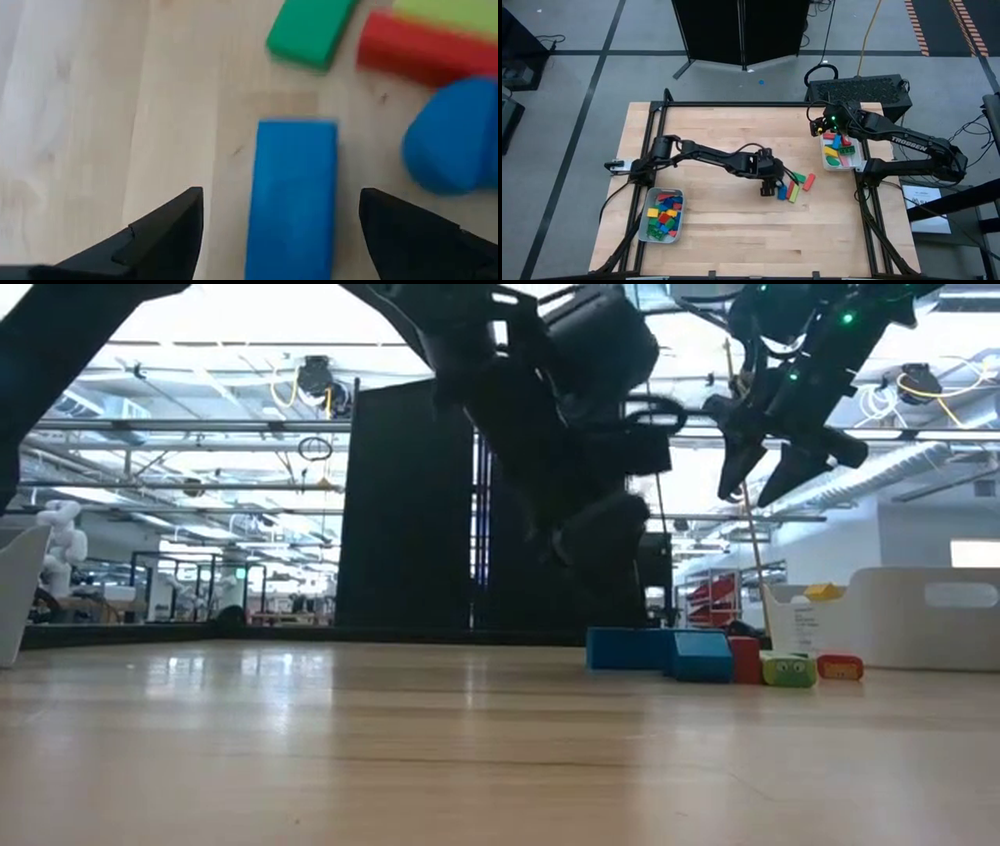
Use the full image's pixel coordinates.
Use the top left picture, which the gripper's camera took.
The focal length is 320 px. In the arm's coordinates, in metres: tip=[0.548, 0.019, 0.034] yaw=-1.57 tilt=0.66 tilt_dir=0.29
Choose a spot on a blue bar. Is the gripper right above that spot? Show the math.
Blue bar: pixel (293, 205)
Spot straight below the gripper: (285, 208)
Error right in the picture ≈ 0.003 m
Error up in the picture ≈ 0.002 m
Picture right, in the arm's axes = (cos(yaw), sin(yaw)) = (cos(-1.57), sin(-1.57)) = (0.001, -1.000)
Picture up, in the arm's axes = (-sin(yaw), cos(yaw)) = (1.000, 0.001)
Move = error right * picture right + error up * picture up = 0.003 * (0.001, -1.000) + 0.002 * (1.000, 0.001) = (0.002, -0.003) m
Goal = tip + move = (0.548, 0.019) + (0.002, -0.003) = (0.550, 0.016) m
Distance to move = sqrt(0.002^2 + (-0.003)^2) = 0.004 m
Lined up (within 0.02 m)? 0.004 < 0.02, so yes
